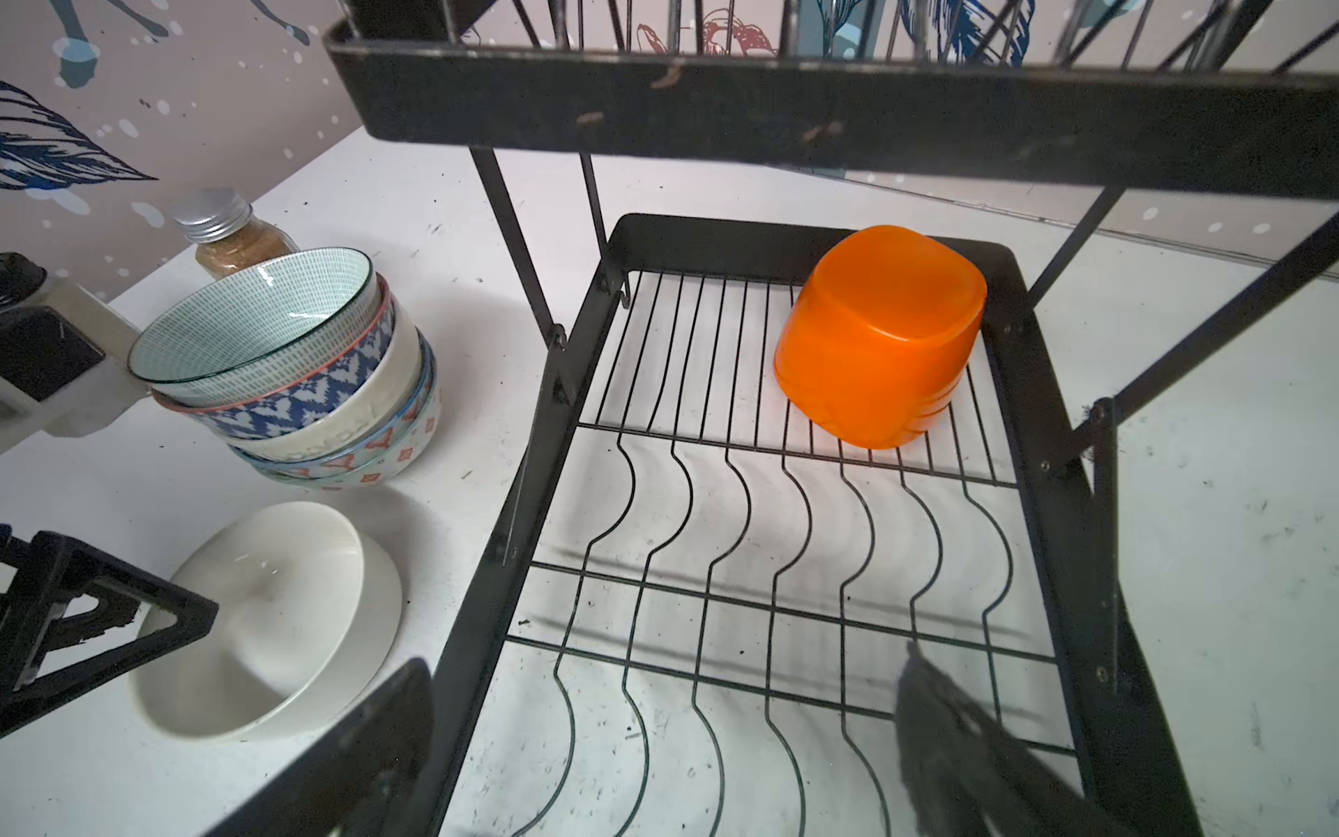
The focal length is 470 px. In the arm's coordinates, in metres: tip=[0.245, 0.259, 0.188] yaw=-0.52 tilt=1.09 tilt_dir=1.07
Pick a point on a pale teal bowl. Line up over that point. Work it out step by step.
Pale teal bowl: at (262, 326)
Going straight down, the gripper lands at: (677, 734)
Offset right in the picture ~ -0.242 m
Offset up in the picture ~ 0.191 m
Picture right, in the arm's axes = (cos(yaw), sin(yaw)) = (cos(-0.52), sin(-0.52)) = (0.868, -0.497)
Picture up, in the arm's axes = (-sin(yaw), cos(yaw)) = (0.497, 0.868)
Move = offset right * picture right + offset up * picture up = -0.242 * (0.868, -0.497) + 0.191 * (0.497, 0.868) = (-0.115, 0.286) m
New position = tip + move = (0.245, 0.259) + (-0.115, 0.286) = (0.130, 0.545) m
Distance to move = sqrt((-0.115)**2 + 0.286**2) = 0.308 m
Lined up before the move (within 0.02 m)? 0.308 >= 0.02, so no
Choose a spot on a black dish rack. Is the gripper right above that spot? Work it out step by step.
Black dish rack: at (1183, 126)
Going straight down, the gripper lands at: (677, 734)
Offset right in the picture ~ 0.097 m
Offset up in the picture ~ 0.073 m
Picture right, in the arm's axes = (cos(yaw), sin(yaw)) = (cos(-0.52), sin(-0.52)) = (0.868, -0.497)
Picture up, in the arm's axes = (-sin(yaw), cos(yaw)) = (0.497, 0.868)
Move = offset right * picture right + offset up * picture up = 0.097 * (0.868, -0.497) + 0.073 * (0.497, 0.868) = (0.120, 0.015) m
New position = tip + move = (0.245, 0.259) + (0.120, 0.015) = (0.365, 0.274) m
Distance to move = sqrt(0.120**2 + 0.015**2) = 0.121 m
Lined up (within 0.02 m)? 0.121 >= 0.02, so no
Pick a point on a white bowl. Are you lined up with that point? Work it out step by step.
White bowl: at (300, 579)
Going straight down, the gripper lands at: (677, 734)
Offset right in the picture ~ -0.236 m
Offset up in the picture ~ 0.080 m
Picture right, in the arm's axes = (cos(yaw), sin(yaw)) = (cos(-0.52), sin(-0.52)) = (0.868, -0.497)
Picture up, in the arm's axes = (-sin(yaw), cos(yaw)) = (0.497, 0.868)
Move = offset right * picture right + offset up * picture up = -0.236 * (0.868, -0.497) + 0.080 * (0.497, 0.868) = (-0.165, 0.187) m
New position = tip + move = (0.245, 0.259) + (-0.165, 0.187) = (0.080, 0.446) m
Distance to move = sqrt((-0.165)**2 + 0.187**2) = 0.249 m
Lined up (within 0.02 m)? 0.249 >= 0.02, so no
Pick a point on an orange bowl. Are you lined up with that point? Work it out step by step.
Orange bowl: at (886, 318)
Going straight down, the gripper lands at: (677, 734)
Offset right in the picture ~ 0.116 m
Offset up in the picture ~ 0.167 m
Picture right, in the arm's axes = (cos(yaw), sin(yaw)) = (cos(-0.52), sin(-0.52)) = (0.868, -0.497)
Picture up, in the arm's axes = (-sin(yaw), cos(yaw)) = (0.497, 0.868)
Move = offset right * picture right + offset up * picture up = 0.116 * (0.868, -0.497) + 0.167 * (0.497, 0.868) = (0.184, 0.087) m
New position = tip + move = (0.245, 0.259) + (0.184, 0.087) = (0.429, 0.346) m
Distance to move = sqrt(0.184**2 + 0.087**2) = 0.204 m
Lined up (within 0.02 m)? 0.204 >= 0.02, so no
